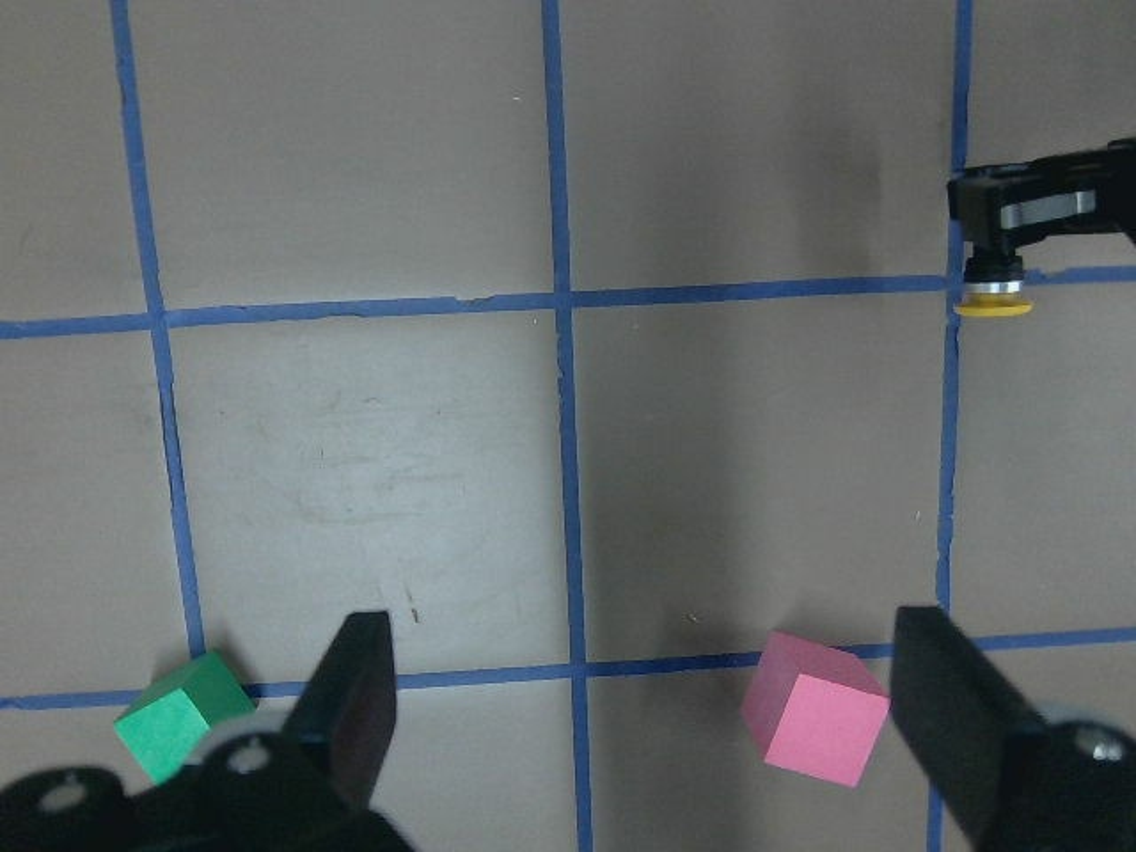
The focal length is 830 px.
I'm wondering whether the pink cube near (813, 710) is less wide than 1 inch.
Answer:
No.
